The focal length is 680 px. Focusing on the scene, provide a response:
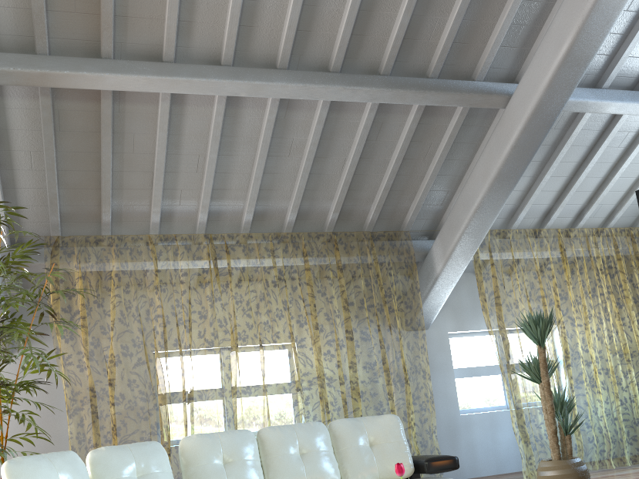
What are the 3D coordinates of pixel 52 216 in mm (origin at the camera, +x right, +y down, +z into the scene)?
(-2286, -195, 5818)

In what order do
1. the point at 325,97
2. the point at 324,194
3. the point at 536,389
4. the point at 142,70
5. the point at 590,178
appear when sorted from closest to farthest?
the point at 142,70 → the point at 325,97 → the point at 324,194 → the point at 590,178 → the point at 536,389

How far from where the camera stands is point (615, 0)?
484cm

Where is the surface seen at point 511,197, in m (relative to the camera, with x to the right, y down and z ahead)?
(2.00, -0.44, 7.20)

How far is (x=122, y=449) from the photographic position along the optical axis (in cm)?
385

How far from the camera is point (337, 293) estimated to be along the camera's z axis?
12.4 m

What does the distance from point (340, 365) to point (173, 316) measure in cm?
489

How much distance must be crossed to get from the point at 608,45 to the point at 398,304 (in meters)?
6.70

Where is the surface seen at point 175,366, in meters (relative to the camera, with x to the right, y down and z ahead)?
(-2.49, 2.19, 11.72)

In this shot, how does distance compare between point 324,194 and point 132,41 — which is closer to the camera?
point 132,41

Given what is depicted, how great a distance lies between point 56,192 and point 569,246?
35.8 ft

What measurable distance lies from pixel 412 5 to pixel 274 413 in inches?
316

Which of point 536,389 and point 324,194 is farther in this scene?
point 536,389

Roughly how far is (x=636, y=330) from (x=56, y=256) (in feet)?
51.9

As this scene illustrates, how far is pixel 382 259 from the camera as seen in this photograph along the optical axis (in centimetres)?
1241

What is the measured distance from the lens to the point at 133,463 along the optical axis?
3.80m

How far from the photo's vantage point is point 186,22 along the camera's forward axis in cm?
483

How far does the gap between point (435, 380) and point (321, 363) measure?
8.27 m

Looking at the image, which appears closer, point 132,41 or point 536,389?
point 132,41

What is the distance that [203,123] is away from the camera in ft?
18.1

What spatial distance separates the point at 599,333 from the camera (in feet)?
45.6

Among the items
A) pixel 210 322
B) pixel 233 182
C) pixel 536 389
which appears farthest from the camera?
pixel 536 389

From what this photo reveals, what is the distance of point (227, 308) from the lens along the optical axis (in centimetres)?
1188
